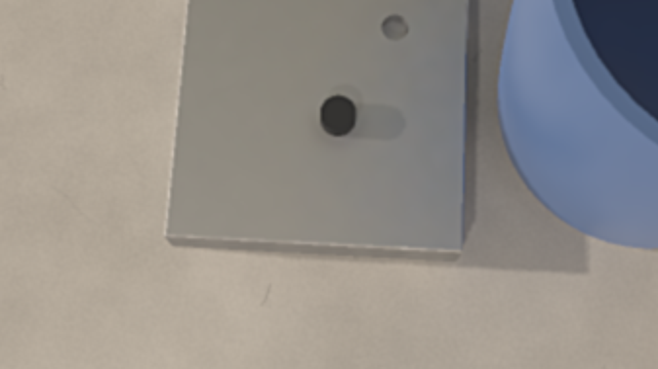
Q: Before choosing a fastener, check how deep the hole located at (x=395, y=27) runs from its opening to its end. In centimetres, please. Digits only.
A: 0.6
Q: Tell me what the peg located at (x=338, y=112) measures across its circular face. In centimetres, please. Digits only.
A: 0.9
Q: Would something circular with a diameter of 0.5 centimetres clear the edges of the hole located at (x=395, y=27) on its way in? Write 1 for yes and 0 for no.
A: 1
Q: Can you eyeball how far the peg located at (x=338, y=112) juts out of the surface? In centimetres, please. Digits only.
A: 0.6
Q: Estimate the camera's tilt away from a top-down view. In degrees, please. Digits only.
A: 12
